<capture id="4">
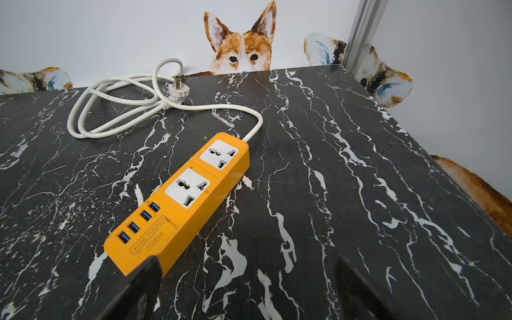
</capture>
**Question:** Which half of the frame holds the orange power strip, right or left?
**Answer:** left

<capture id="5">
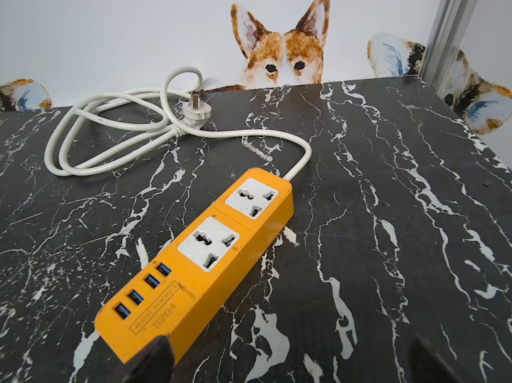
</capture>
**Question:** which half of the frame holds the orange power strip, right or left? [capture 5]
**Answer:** left

